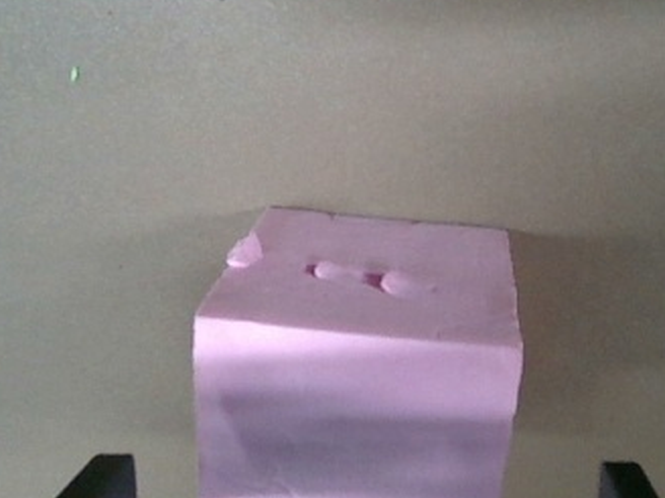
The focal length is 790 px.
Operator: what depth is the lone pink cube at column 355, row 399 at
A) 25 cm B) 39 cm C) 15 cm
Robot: C
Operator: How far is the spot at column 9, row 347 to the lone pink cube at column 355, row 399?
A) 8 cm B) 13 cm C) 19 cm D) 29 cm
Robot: B
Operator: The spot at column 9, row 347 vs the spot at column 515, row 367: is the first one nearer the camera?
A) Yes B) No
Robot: B
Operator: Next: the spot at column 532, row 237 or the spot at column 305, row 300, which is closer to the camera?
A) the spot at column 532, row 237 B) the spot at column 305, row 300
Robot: B
